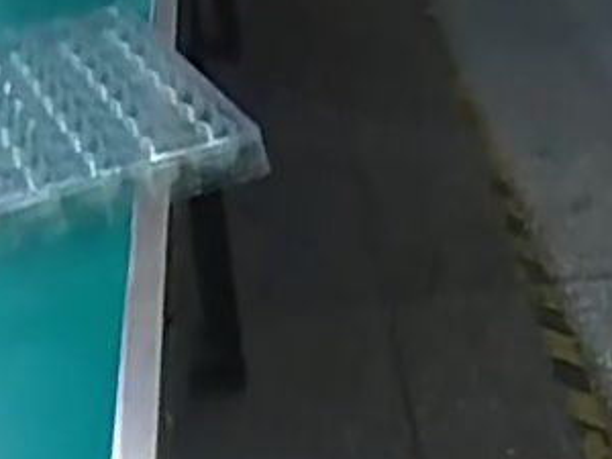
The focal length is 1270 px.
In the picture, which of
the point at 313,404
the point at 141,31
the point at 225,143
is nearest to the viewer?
the point at 225,143

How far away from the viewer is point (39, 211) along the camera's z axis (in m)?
0.650

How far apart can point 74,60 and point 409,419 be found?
938mm

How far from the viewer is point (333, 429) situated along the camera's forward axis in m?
1.583

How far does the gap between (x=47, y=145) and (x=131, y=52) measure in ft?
0.419

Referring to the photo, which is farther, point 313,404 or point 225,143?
point 313,404

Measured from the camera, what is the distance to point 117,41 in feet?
2.739

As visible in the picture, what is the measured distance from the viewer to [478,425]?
5.303 feet

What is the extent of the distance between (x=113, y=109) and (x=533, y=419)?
3.355 ft

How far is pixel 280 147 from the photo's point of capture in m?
2.374

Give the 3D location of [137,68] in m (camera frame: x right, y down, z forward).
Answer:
(-0.104, -0.099, 0.780)

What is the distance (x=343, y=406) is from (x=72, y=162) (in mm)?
989

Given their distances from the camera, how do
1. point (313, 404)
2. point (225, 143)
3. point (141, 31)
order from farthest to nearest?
point (313, 404), point (141, 31), point (225, 143)

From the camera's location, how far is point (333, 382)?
1653 mm

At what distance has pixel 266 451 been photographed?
1.521 meters

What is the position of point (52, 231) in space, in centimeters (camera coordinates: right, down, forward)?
(-12.9, 0.1, 64.4)

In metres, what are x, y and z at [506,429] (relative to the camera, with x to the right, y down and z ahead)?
(0.254, 0.253, 1.600)

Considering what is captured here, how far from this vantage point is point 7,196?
658mm

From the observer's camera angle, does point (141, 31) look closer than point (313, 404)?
Yes

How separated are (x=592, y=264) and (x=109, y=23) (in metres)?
1.228

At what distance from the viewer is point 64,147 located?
0.697m

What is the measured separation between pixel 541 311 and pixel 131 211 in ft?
4.107
